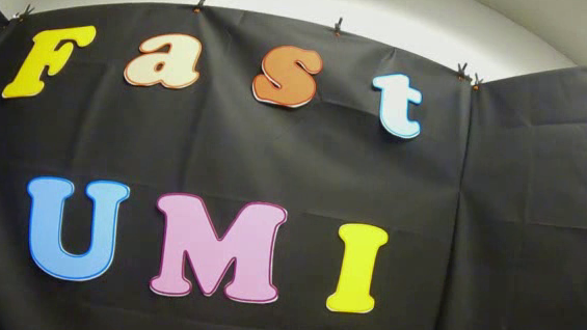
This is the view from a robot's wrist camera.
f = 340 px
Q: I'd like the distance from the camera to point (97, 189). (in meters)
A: Close to 0.88 m.
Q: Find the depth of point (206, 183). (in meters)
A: Estimated at 0.99 m.
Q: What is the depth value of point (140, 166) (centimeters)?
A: That's 95 cm.
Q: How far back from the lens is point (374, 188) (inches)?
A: Roughly 44 in.
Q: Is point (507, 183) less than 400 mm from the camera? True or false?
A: False.
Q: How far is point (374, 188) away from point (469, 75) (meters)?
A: Looks like 0.97 m.
